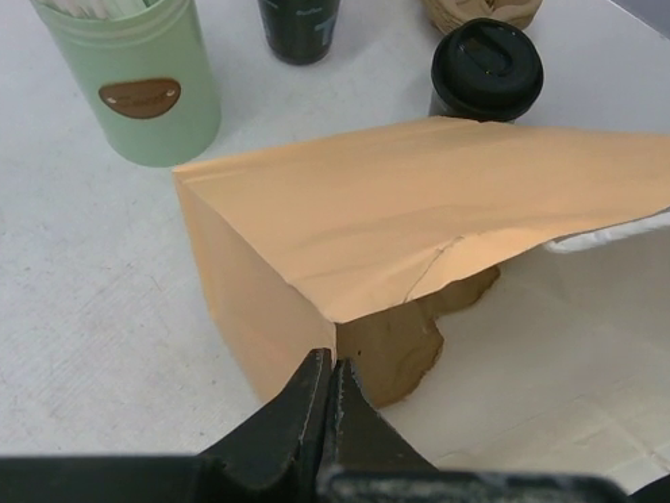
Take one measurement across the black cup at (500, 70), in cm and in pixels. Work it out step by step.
Actual size ~ 8.4 cm
Opposite edges: (433, 66), (543, 73)
Apparent size = sqrt((543 - 433)**2 + (73 - 66)**2) = 110 px
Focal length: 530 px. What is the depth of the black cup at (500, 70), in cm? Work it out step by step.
Depth = focal length * actual size / apparent size = 530 * 8.4 / 110 = 40.5 cm
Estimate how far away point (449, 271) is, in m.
0.145
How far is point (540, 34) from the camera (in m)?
0.560
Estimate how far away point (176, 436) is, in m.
0.394
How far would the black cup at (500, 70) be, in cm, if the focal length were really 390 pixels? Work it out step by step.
Depth = focal length * actual size / apparent size = 390 * 8.4 / 110 = 29.8 cm
